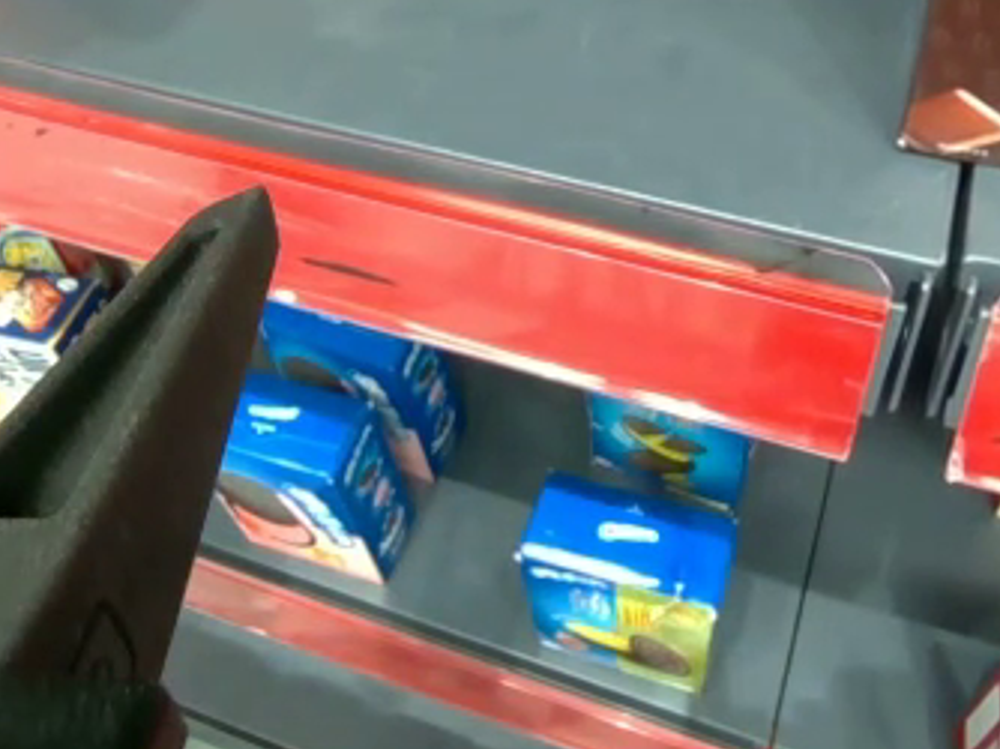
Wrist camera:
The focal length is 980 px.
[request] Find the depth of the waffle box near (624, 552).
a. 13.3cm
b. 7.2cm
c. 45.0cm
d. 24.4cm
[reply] c
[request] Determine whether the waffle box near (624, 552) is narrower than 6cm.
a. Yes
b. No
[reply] b
